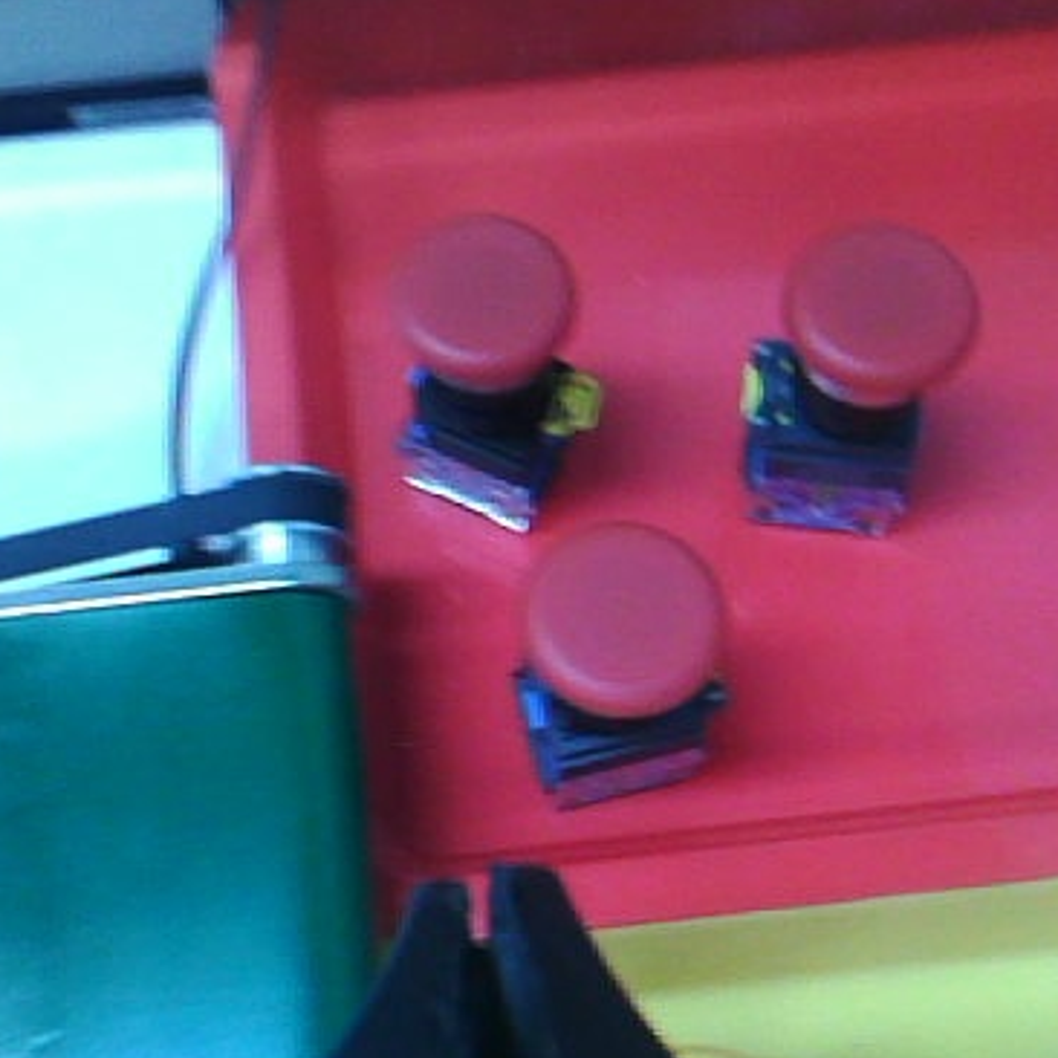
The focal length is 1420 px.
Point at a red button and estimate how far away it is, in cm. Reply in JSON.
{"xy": [620, 596], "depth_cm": 26.0}
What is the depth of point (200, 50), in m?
0.39
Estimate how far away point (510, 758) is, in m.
0.33
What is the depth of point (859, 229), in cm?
29.2
